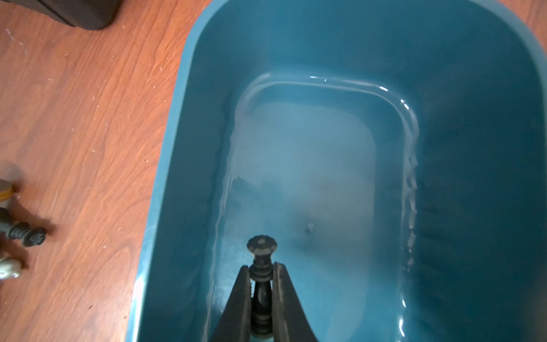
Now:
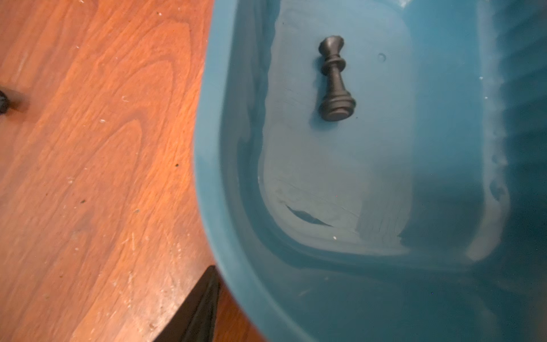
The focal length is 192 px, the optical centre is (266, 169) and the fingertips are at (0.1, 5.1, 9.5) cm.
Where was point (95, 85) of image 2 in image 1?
[100, 218]
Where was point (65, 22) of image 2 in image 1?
[82, 167]
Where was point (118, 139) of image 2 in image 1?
[114, 261]
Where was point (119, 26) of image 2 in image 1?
[118, 171]
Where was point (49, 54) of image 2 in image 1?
[71, 193]
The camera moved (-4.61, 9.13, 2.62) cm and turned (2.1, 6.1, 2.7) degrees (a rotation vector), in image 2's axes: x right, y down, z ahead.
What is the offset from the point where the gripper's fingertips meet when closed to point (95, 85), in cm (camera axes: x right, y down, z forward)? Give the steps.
Same point in image 1: (100, 218)
Lens distortion: small
Without the rotation = (100, 218) rotated by (-2.1, -6.1, -2.7) degrees = (61, 241)
Shift in y = 241 - 85 = 156 px
Pixels from centre = 241 - 169 = 72 px
Depth = (focal length * move down - pixels from centre * move ahead) / shift = (192 * 9.13 - 72 * 2.62) / 156 = (1752.96 - 188.64) / 156 = 1564.32 / 156 = 10.0 cm
Right of the camera ~ -8.9 cm
Down from the camera ~ -4.1 cm
Offset = (right, down, depth) - fingertips = (-8.9, -4.1, 10.0) - (0.1, 5.1, 9.5) = (-9.0, -9.2, 0.5) cm
If I closed now, would that point be between the fingertips? no
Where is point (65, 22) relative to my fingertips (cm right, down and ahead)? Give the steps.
Same point in image 1: (82, 167)
Lens distortion: small
Without the rotation = (82, 167) rotated by (-2.1, -6.1, -2.7) degrees = (38, 184)
Shift in y = 184 - 22 = 162 px
Pixels from centre = 184 - 169 = 15 px
Depth = (focal length * move down - pixels from centre * move ahead) / shift = (192 * 9.13 - 15 * 2.62) / 162 = (1752.96 - 39.3) / 162 = 1713.66 / 162 = 10.6 cm
Right of the camera ~ -11.1 cm
Down from the camera ~ -7.6 cm
Offset = (right, down, depth) - fingertips = (-11.1, -7.6, 10.6) - (0.1, 5.1, 9.5) = (-11.2, -12.7, 1.1) cm
If I closed now, would that point be between the fingertips? no
